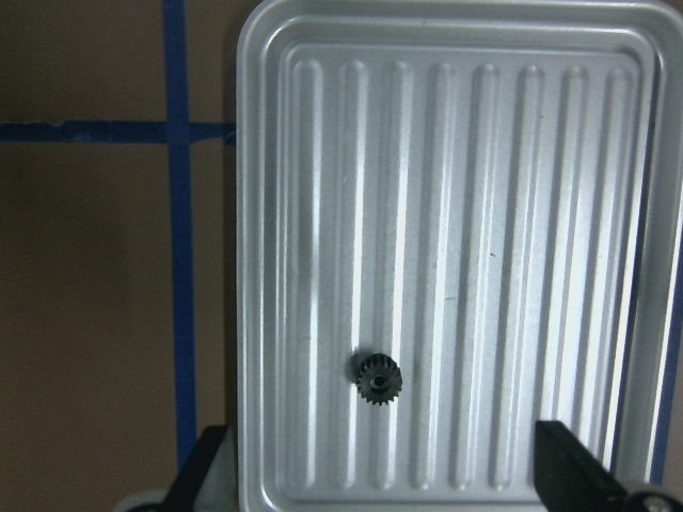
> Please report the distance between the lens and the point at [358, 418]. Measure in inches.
Roughly 9.7 inches from the viewpoint.
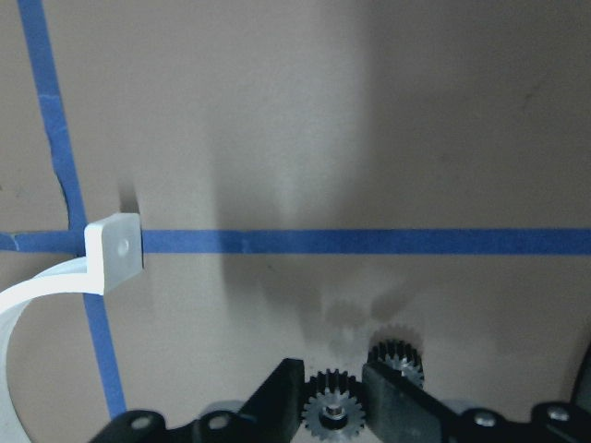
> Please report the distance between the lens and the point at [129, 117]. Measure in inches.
Roughly 6.3 inches from the viewpoint.
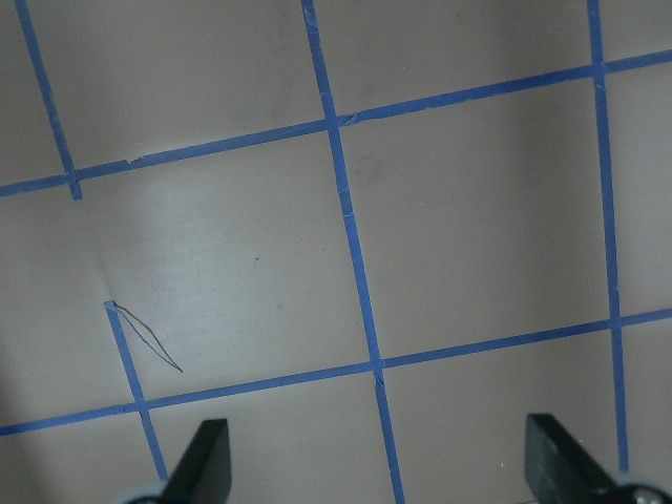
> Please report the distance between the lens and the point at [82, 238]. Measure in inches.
Roughly 18.3 inches from the viewpoint.
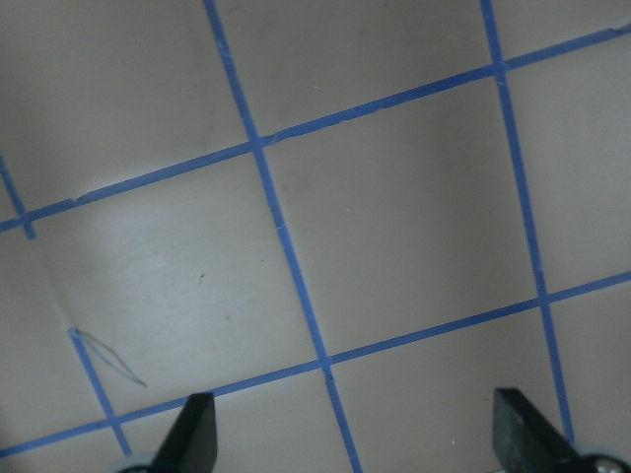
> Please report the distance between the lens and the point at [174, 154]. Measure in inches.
Roughly 17.5 inches from the viewpoint.
